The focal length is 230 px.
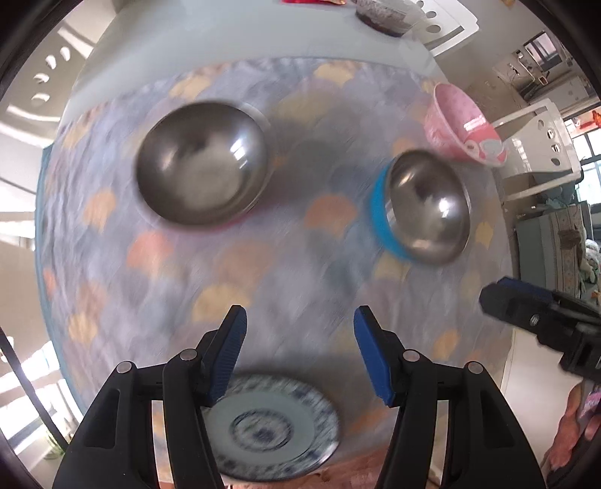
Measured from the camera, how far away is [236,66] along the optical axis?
204 mm

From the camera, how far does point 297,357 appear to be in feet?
0.650

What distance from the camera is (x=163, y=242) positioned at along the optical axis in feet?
0.589

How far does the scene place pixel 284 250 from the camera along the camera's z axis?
200 millimetres

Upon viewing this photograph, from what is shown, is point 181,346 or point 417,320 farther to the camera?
point 417,320

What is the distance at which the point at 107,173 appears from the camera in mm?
169

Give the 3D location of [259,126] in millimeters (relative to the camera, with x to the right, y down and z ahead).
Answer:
(-38, -119, 201)

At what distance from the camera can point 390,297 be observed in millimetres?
218

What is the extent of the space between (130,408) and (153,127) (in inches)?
9.29

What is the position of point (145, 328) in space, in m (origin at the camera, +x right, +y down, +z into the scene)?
(-0.142, 0.074, 0.172)

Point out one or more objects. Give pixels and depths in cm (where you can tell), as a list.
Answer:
- pink bowl (464,125): 26.6 cm
- patterned tablecloth (262,263): 19.6 cm
- dark container (382,16)
- blue-and-white plate (269,427): 18.6 cm

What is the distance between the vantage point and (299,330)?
0.656 feet

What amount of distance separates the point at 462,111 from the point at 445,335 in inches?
14.08

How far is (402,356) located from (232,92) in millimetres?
264

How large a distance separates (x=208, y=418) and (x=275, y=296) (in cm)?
15.3

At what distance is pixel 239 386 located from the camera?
0.186 metres

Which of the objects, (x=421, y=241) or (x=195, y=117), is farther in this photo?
(x=421, y=241)

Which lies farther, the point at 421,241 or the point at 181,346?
the point at 421,241
